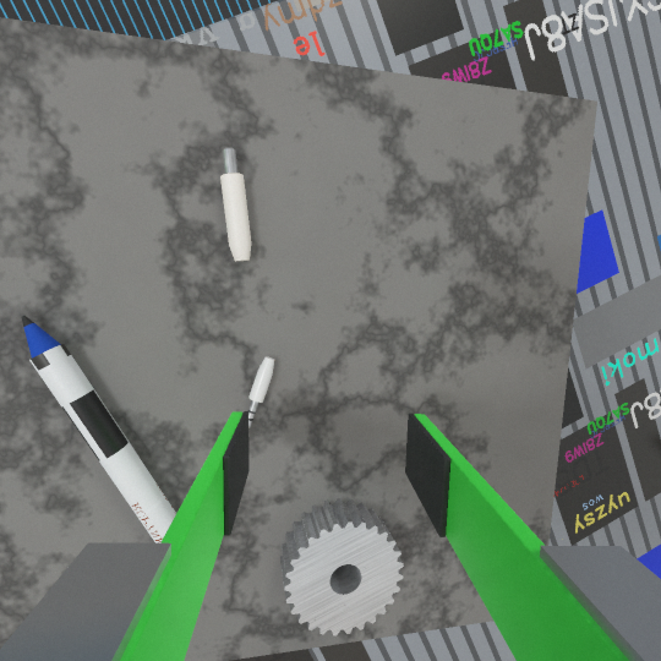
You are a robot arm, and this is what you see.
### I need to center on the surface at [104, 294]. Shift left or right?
left

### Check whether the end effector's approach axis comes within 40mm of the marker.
No.

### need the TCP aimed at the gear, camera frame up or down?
down

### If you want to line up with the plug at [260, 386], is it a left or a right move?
left

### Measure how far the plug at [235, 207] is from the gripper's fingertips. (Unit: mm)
101

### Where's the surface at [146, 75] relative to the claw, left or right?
left

